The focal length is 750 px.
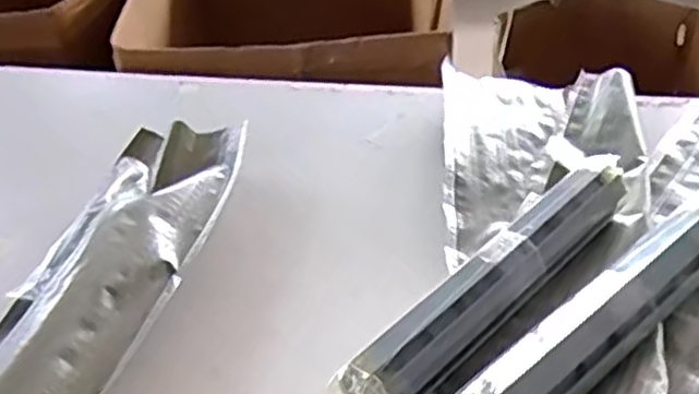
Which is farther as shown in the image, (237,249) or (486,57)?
(486,57)

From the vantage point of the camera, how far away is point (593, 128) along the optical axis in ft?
3.626

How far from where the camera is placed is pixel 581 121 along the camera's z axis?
1125mm

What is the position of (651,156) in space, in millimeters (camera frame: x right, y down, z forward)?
(412, -54, 1048)

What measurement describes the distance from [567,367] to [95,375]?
449mm

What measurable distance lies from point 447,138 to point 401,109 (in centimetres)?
18.9

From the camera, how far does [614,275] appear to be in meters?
0.787

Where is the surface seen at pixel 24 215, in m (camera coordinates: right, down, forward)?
(-0.544, 0.031, 1.230)

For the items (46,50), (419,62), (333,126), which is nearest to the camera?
(333,126)

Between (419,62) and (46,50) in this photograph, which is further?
(46,50)

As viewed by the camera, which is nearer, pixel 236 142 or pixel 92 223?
pixel 92 223

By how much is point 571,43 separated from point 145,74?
55.57 inches

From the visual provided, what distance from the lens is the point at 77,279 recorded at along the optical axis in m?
0.756

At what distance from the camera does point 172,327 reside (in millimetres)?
773

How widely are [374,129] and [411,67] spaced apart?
0.306m

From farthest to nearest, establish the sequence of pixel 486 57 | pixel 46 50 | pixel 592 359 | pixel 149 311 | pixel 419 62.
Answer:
1. pixel 486 57
2. pixel 46 50
3. pixel 419 62
4. pixel 149 311
5. pixel 592 359

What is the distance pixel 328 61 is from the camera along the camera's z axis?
1383mm

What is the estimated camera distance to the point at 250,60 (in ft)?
4.499

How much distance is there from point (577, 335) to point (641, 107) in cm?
57.5

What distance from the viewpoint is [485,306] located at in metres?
0.775

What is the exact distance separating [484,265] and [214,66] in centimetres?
76.9

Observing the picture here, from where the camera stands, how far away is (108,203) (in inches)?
35.34

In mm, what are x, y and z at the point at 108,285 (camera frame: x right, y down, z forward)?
(-251, 92, 762)
